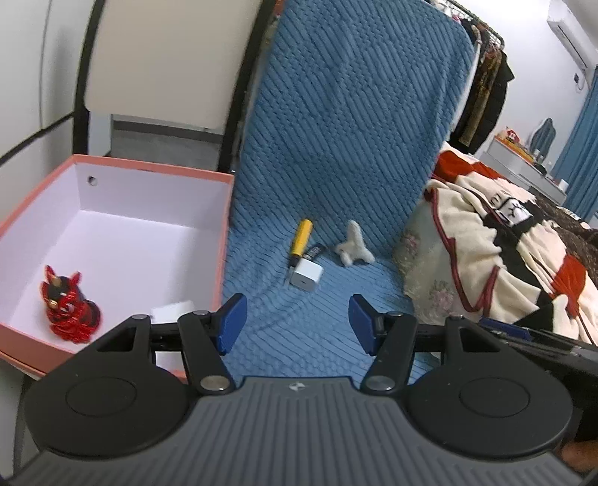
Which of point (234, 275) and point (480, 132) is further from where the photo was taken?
point (480, 132)

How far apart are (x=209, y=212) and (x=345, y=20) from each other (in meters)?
0.40

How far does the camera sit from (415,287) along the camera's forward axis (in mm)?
502

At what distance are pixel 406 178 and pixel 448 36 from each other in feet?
0.99

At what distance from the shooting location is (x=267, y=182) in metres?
0.49

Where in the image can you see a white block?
[172, 312]

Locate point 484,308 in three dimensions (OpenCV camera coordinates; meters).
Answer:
(0.278, 0.101, 0.347)

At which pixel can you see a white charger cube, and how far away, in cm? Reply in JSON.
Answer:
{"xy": [307, 277], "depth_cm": 46.6}

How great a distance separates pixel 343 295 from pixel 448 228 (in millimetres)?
237

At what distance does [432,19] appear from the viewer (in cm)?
33.8

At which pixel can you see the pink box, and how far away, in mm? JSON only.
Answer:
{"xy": [112, 239], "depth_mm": 412}

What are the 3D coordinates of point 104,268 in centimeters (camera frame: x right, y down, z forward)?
(-29.9, 4.4, 36.5)

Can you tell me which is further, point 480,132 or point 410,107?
point 480,132

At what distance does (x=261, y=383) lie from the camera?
0.06 meters

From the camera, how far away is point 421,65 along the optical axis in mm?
390

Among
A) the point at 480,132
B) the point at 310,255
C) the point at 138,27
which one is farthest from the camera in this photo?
the point at 480,132

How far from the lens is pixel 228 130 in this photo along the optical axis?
435 mm

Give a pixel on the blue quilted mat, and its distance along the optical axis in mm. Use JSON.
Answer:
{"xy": [336, 150], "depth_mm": 474}

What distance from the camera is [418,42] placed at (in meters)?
0.37

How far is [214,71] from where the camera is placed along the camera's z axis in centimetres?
38.0

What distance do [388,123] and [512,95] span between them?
204.2 centimetres
